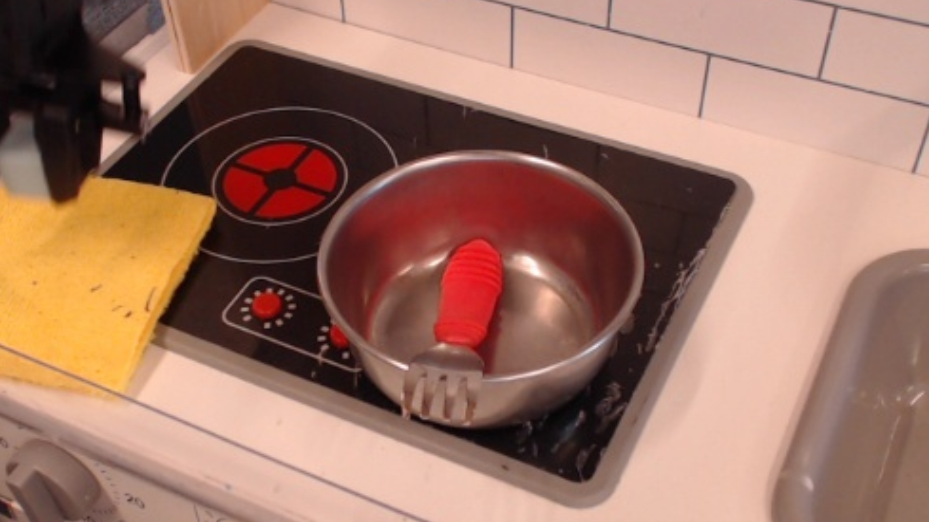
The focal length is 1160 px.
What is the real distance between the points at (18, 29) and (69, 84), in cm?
3.2
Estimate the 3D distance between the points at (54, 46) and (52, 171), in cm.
4.9
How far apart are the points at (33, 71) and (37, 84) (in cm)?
2.4
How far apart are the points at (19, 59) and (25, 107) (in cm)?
2.9
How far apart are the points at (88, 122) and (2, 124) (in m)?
0.06
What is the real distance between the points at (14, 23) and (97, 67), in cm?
3.3
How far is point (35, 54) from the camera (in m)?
0.42
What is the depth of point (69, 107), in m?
0.43
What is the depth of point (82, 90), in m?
0.43
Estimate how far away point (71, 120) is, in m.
0.43
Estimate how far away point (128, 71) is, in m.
0.42
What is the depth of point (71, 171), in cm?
44.6
